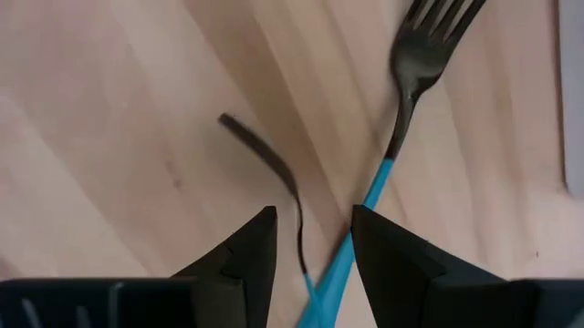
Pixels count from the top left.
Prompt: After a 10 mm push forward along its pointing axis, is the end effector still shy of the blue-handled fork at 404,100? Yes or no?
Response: Yes

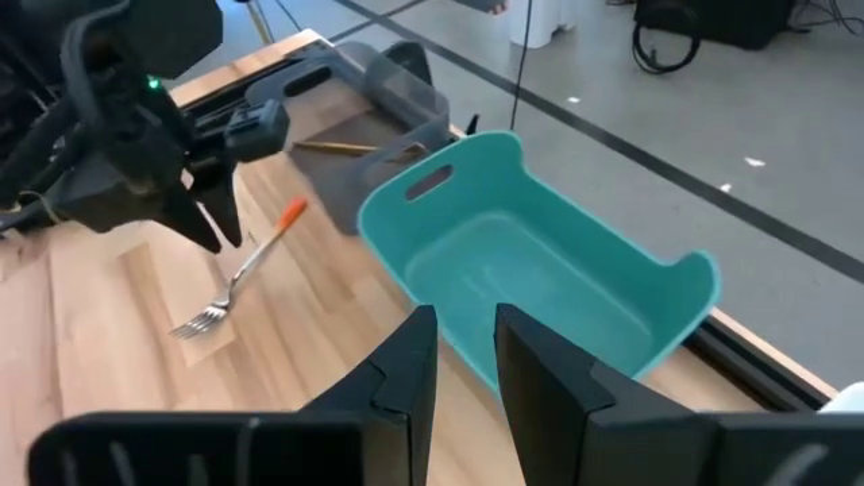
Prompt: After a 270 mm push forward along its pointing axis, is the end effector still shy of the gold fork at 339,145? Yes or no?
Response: Yes

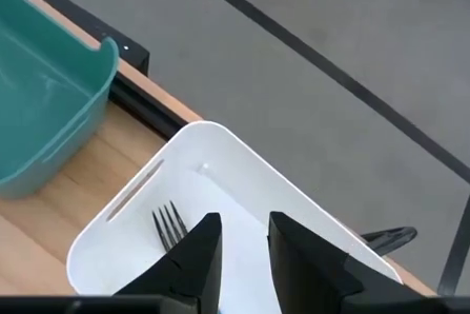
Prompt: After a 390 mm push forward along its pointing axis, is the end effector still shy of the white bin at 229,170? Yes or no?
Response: No

